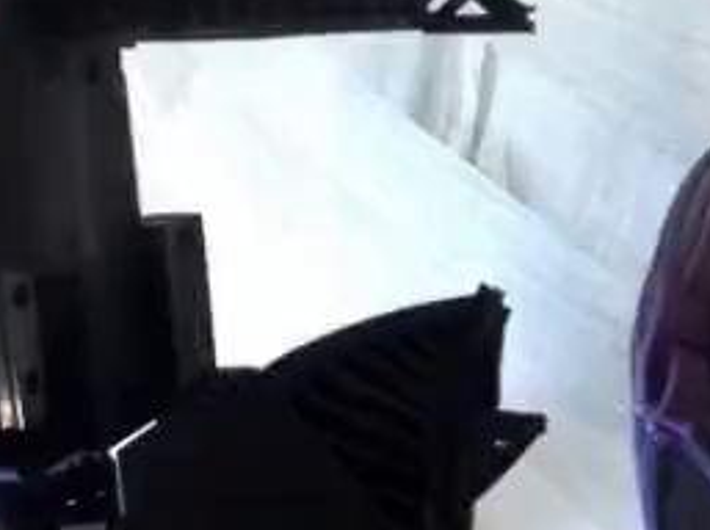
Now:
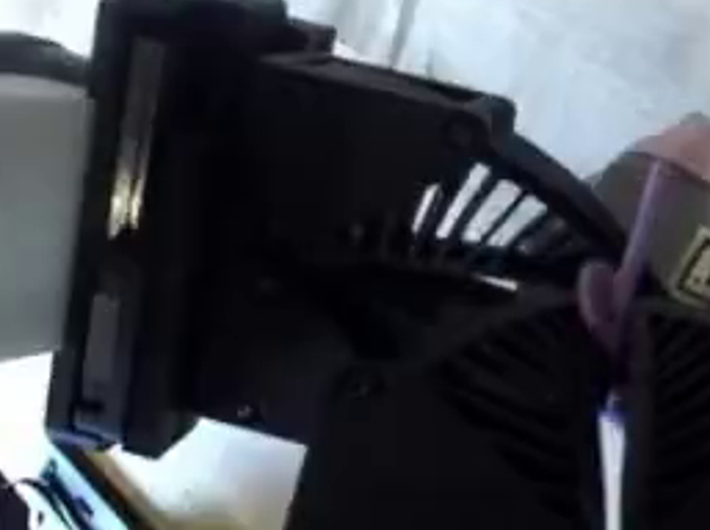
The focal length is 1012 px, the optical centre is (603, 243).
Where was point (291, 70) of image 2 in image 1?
moved
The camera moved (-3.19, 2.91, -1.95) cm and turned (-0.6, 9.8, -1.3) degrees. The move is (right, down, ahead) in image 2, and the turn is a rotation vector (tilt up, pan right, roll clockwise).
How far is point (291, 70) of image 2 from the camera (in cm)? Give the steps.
In image 1: it moved, so can't triangulate
Estimated depth ≈ 20.9 cm
